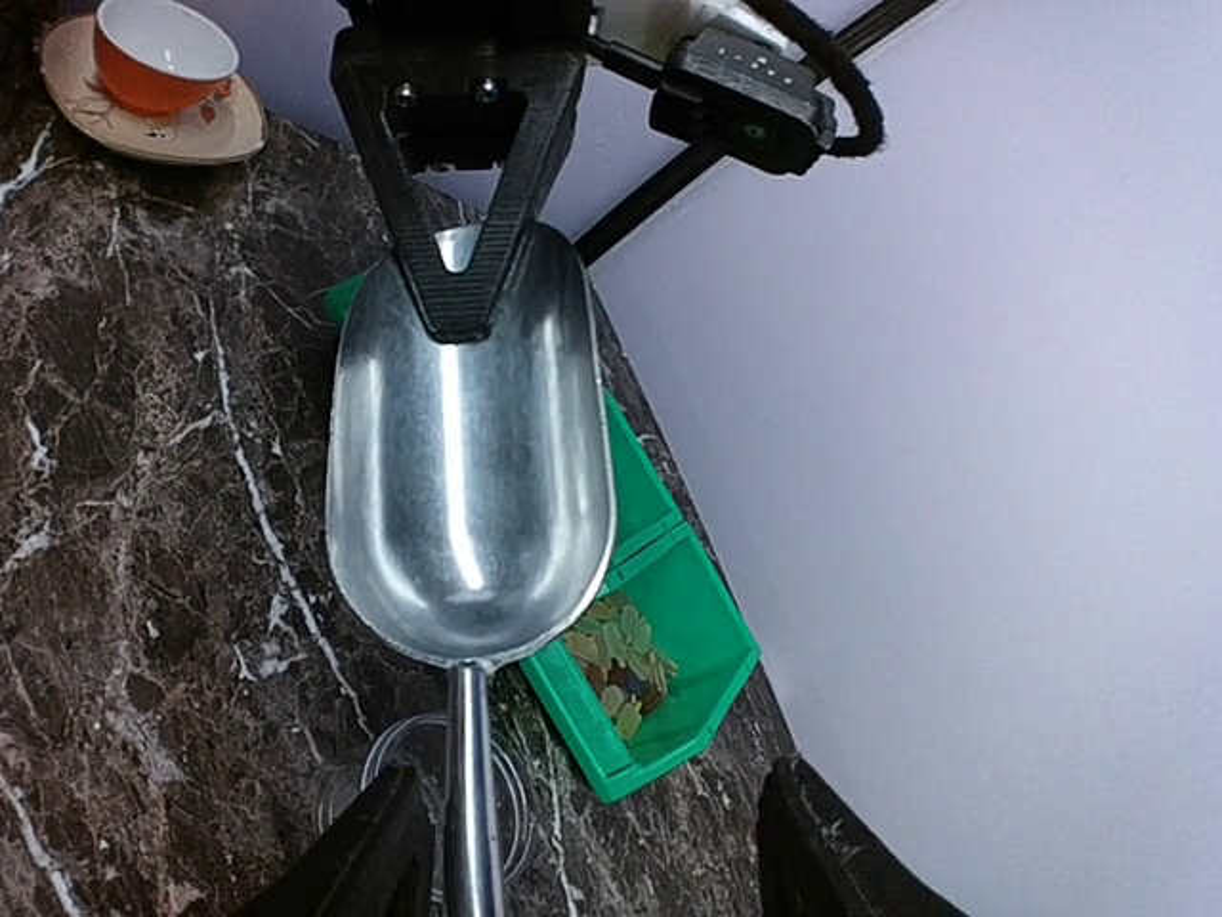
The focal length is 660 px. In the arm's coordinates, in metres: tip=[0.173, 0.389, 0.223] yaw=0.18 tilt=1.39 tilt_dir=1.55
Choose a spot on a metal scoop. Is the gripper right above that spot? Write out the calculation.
Metal scoop: pixel (468, 463)
Going straight down, the gripper lands at: (195, 872)
Error right in the image: about -0.019 m (as if seen from straight overhead; perspective puts the point's pixel right of the landing spot)
Error up in the image: about 0.081 m
Image right, in the arm's axes = (cos(yaw), sin(yaw)) = (cos(0.18), sin(0.18)) = (0.984, 0.179)
Image up, in the arm's axes = (-sin(yaw), cos(yaw)) = (-0.179, 0.984)
Move = error right * image right + error up * image up = -0.019 * (0.984, 0.179) + 0.081 * (-0.179, 0.984) = (-0.033, 0.076) m
Goal = tip + move = (0.173, 0.389) + (-0.033, 0.076) = (0.140, 0.465) m
Distance to move = sqrt((-0.033)^2 + 0.076^2) = 0.083 m
Lined up (within 0.02 m)? 0.083 >= 0.02, so no
